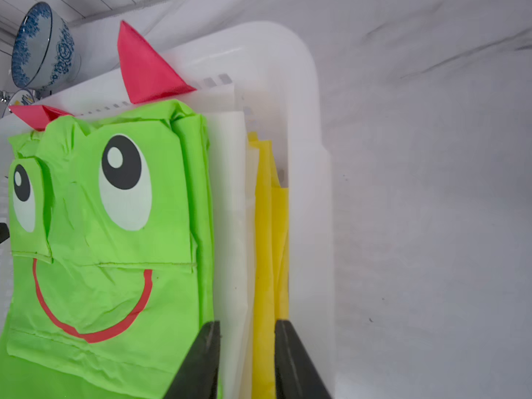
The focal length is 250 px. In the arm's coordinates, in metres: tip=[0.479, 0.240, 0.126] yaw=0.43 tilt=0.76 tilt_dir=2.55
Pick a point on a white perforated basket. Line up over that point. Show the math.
White perforated basket: pixel (255, 57)
Going straight down, the gripper lands at: (314, 287)
Offset right in the image ≈ -0.006 m
Offset up in the image ≈ 0.122 m
Image right, in the arm's axes = (cos(yaw), sin(yaw)) = (cos(0.43), sin(0.43)) = (0.909, 0.417)
Image up, in the arm's axes = (-sin(yaw), cos(yaw)) = (-0.417, 0.909)
Move = offset right × image right + offset up × image up = -0.006 × (0.909, 0.417) + 0.122 × (-0.417, 0.909) = (-0.056, 0.108) m
Target = tip + move = (0.479, 0.240) + (-0.056, 0.108) = (0.423, 0.348) m
Distance to move = √((-0.056)² + 0.108²) = 0.122 m
Lined up before the move (within 0.02 m)? 0.122 ≥ 0.02, so no
